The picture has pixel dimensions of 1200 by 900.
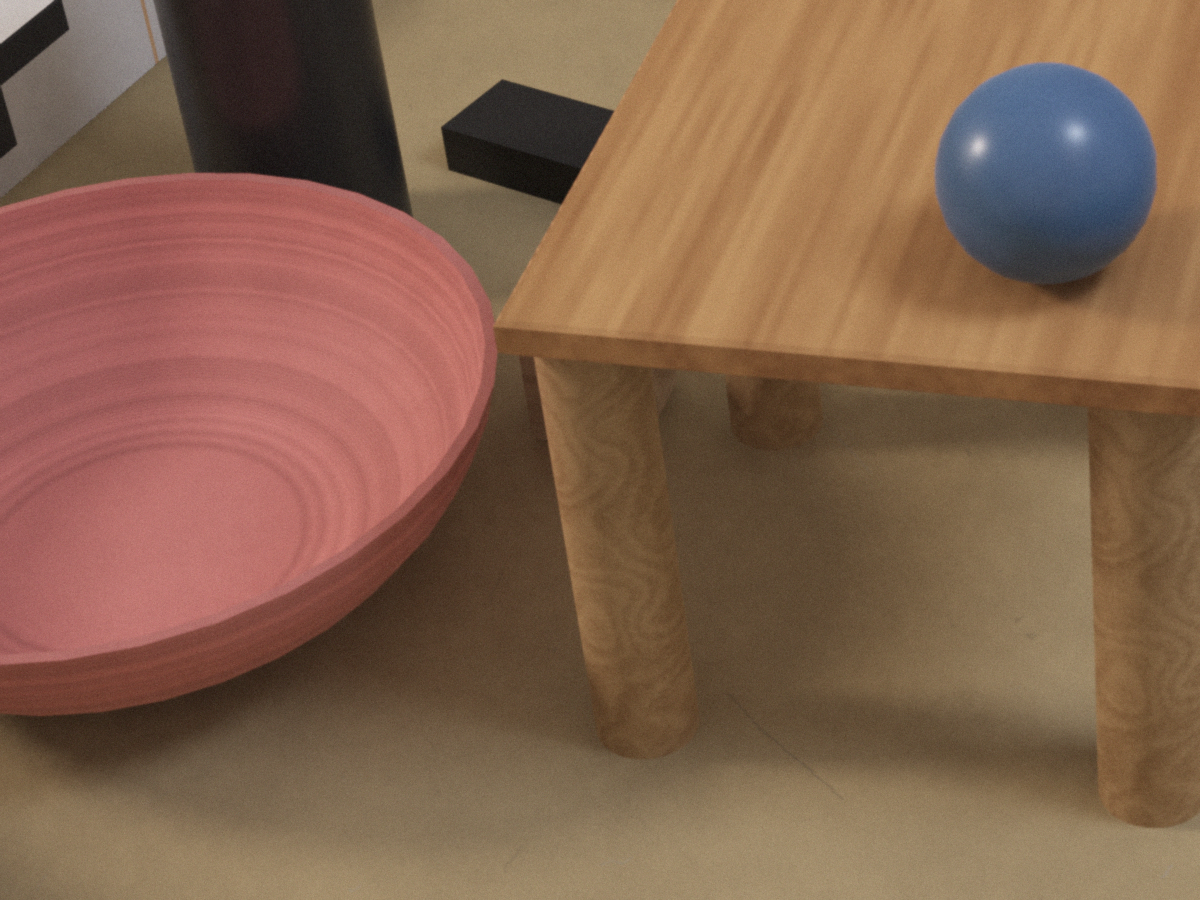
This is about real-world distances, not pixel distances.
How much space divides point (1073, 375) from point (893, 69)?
0.11 metres

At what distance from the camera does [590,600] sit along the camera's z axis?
60.3cm

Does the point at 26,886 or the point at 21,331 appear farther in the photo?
the point at 21,331

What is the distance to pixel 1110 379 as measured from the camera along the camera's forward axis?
525 mm

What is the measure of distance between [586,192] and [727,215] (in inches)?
1.20

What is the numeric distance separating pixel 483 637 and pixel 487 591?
0.051 feet

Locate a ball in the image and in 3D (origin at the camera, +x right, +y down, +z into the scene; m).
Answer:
(1046, 173), at (0.078, -0.048, 0.522)

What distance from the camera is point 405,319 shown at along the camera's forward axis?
71.3 centimetres

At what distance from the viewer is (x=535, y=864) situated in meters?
0.61

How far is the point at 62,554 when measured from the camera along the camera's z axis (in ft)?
2.29

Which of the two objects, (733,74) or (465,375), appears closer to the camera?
(733,74)

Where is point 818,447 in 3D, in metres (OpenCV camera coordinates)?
(0.051, -0.001, 0.702)

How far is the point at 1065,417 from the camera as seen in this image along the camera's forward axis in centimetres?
70.0

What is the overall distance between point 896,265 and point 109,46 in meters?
0.37

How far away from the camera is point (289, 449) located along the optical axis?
71.9 centimetres

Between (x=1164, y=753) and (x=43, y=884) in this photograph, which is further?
(x=43, y=884)

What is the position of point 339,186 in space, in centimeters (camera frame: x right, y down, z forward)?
(-6.6, -6.6, 75.5)

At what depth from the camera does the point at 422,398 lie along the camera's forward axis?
701 mm
